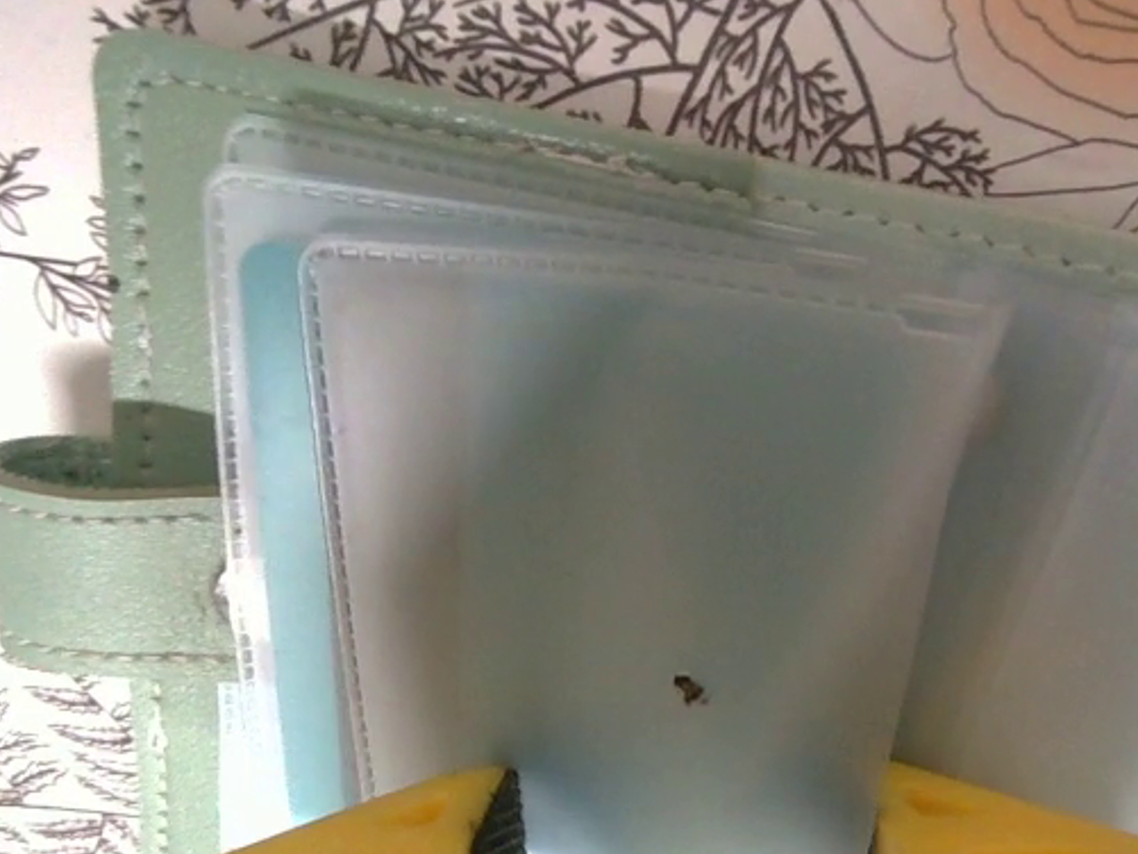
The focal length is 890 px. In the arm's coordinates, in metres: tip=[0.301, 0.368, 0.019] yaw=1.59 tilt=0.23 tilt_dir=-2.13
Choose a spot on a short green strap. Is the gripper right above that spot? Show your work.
Short green strap: at (103, 568)
Spot straight below the gripper: (674, 802)
Offset right in the image ~ -0.056 m
Offset up in the image ~ 0.027 m
Image right, in the arm's axes = (cos(yaw), sin(yaw)) = (cos(1.59), sin(1.59)) = (-0.019, 1.000)
Image up, in the arm's axes = (-sin(yaw), cos(yaw)) = (-1.000, -0.019)
Move = offset right * image right + offset up * image up = -0.056 * (-0.019, 1.000) + 0.027 * (-1.000, -0.019) = (-0.026, -0.057) m
Goal = tip + move = (0.301, 0.368) + (-0.026, -0.057) = (0.275, 0.311) m
Length of the move = sqrt((-0.026)**2 + (-0.057)**2) = 0.063 m
Lined up (within 0.02 m)? 0.063 >= 0.02, so no
